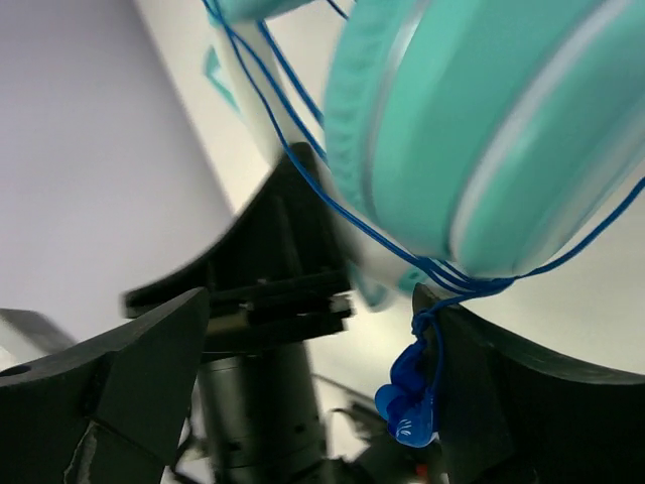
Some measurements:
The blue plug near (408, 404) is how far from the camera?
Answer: 4.8 in
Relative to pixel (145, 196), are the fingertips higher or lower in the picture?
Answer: lower
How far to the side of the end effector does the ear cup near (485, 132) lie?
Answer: 1.4 in right
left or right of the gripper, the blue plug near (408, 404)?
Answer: right
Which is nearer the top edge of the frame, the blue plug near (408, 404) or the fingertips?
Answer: the fingertips
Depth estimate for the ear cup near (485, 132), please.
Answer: 3.0 in
